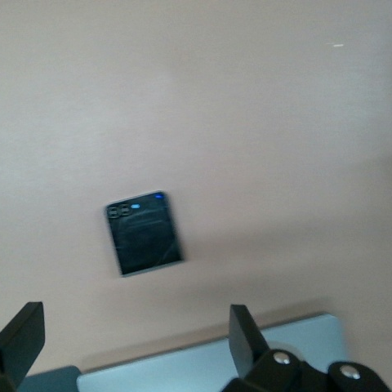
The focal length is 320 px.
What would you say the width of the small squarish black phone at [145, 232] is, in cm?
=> 7.2 cm.
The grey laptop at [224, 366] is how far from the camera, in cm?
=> 35.3 cm.
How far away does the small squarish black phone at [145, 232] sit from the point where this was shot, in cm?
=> 35.6 cm.
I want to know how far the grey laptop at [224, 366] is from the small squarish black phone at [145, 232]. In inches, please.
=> 6.9 in.
